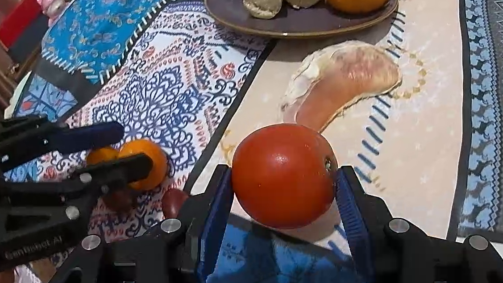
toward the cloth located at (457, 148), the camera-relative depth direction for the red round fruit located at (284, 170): farther
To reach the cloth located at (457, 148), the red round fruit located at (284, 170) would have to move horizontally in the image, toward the right.
